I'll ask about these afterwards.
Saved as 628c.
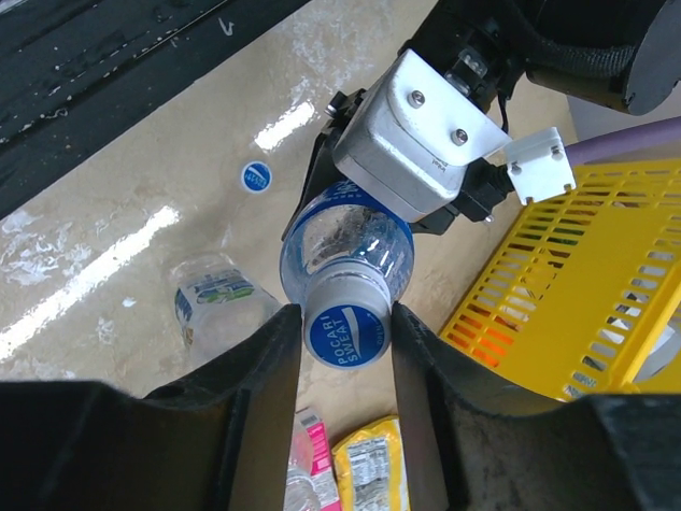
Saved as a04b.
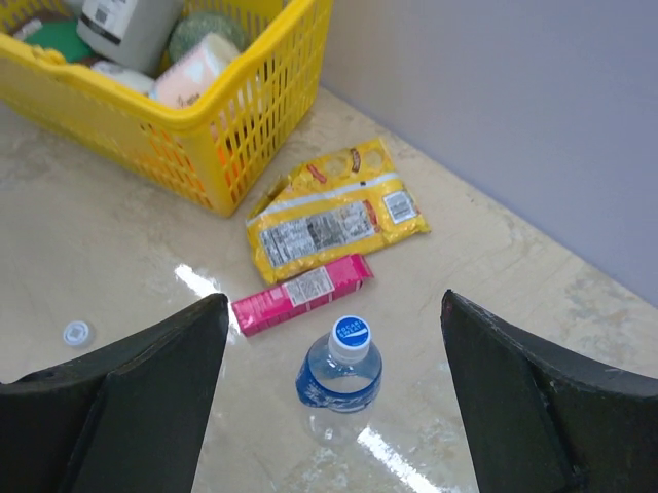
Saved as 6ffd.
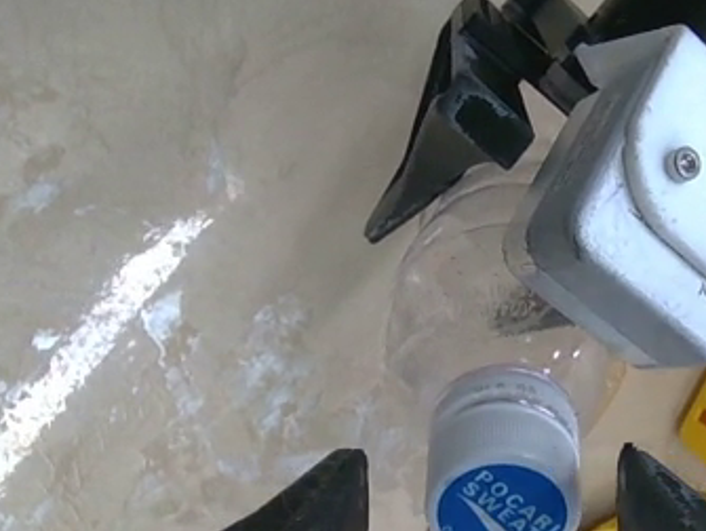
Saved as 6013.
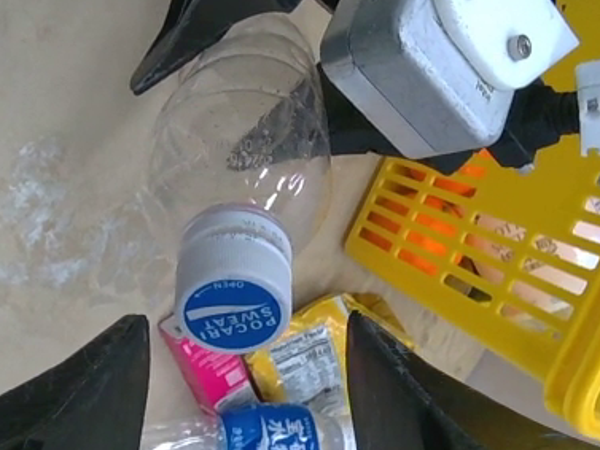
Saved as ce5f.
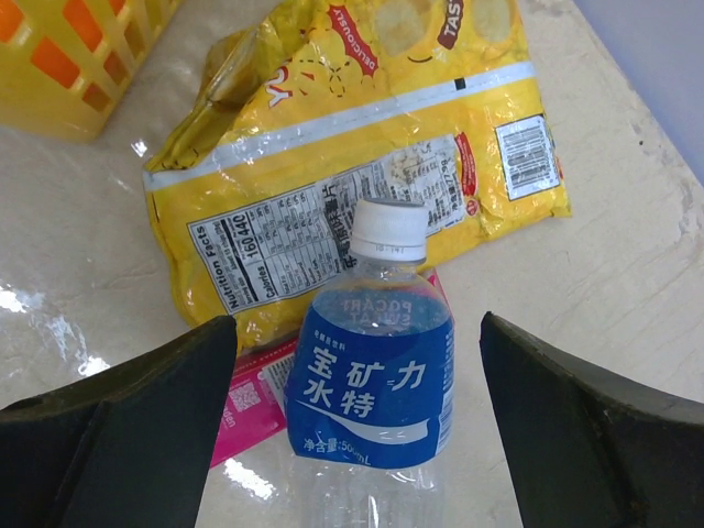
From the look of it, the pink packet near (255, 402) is 20.7 centimetres from the camera.
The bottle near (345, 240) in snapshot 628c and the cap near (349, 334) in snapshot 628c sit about 4.0 centimetres from each other.
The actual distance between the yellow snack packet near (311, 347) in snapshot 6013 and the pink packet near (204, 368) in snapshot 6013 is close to 9.5 centimetres.
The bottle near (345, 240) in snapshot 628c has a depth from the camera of 16.4 centimetres.
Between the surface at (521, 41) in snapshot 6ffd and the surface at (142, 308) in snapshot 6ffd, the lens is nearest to the surface at (521, 41) in snapshot 6ffd.
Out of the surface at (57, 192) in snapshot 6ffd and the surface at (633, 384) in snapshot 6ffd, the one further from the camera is the surface at (633, 384) in snapshot 6ffd.
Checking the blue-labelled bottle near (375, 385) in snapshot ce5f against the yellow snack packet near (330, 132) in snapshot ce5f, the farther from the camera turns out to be the yellow snack packet.
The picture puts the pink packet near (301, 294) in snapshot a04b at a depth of 48.7 centimetres.
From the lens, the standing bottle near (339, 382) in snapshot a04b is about 31.8 centimetres away.
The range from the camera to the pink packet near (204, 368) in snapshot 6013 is 43.6 centimetres.
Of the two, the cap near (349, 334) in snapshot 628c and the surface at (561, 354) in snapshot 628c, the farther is the surface at (561, 354) in snapshot 628c.
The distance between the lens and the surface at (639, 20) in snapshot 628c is 15.4 centimetres.
